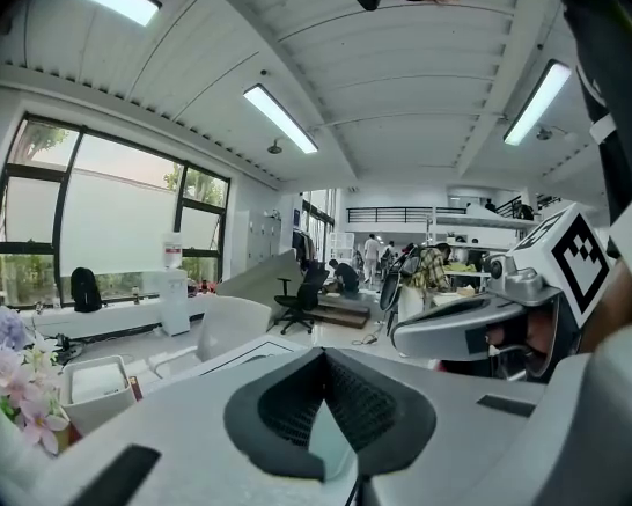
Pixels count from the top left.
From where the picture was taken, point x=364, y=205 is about 5095 mm away.
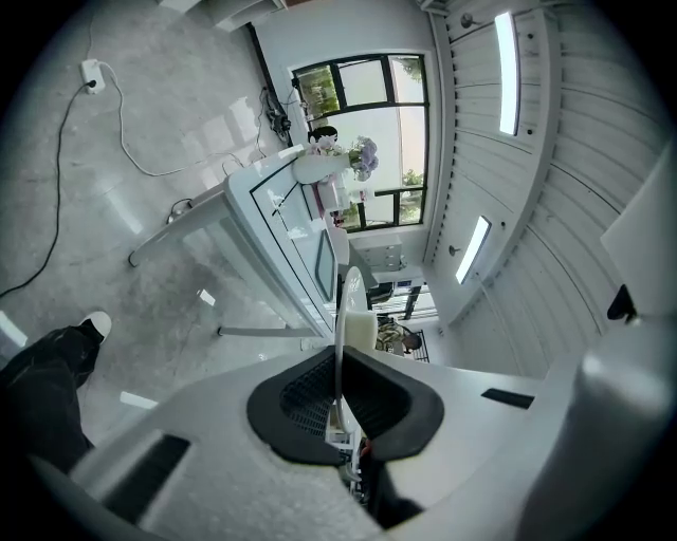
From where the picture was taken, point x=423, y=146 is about 2491 mm away.
